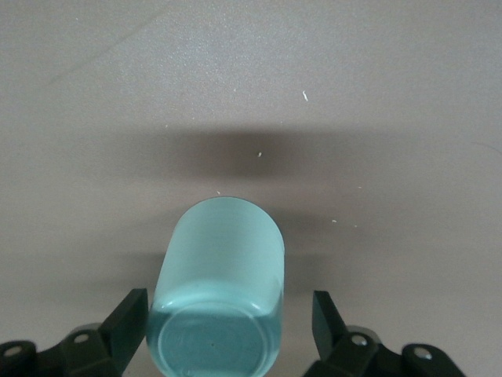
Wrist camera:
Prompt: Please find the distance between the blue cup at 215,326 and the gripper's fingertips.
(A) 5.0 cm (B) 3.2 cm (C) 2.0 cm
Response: (A)

